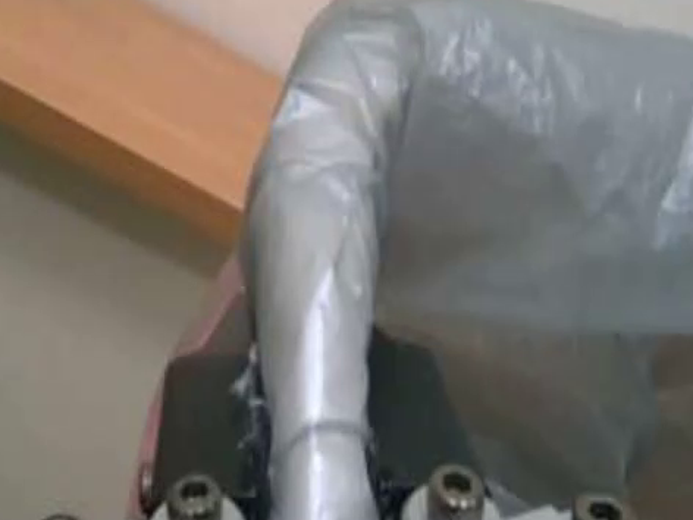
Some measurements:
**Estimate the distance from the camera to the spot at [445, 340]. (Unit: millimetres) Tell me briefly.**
Its depth is about 193 millimeters.

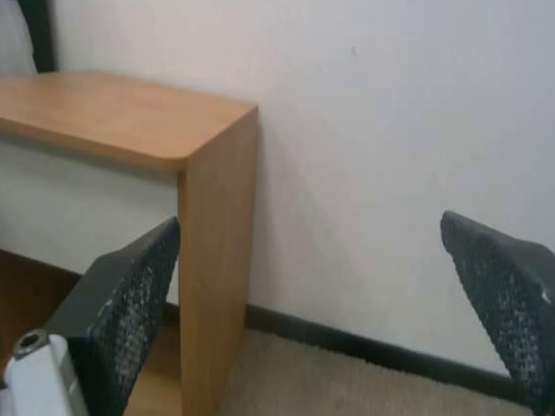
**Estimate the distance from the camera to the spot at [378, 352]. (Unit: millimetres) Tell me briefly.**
Its depth is about 784 millimeters.

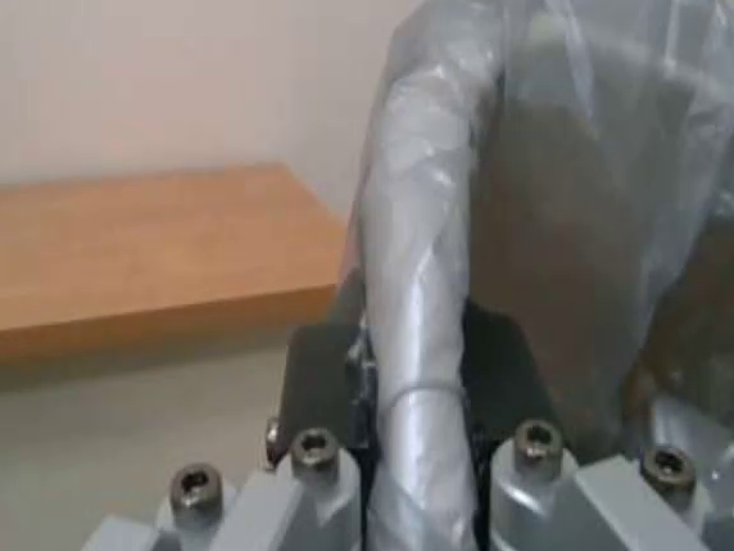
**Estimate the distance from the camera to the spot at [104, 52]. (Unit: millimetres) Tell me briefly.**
Its depth is about 603 millimeters.

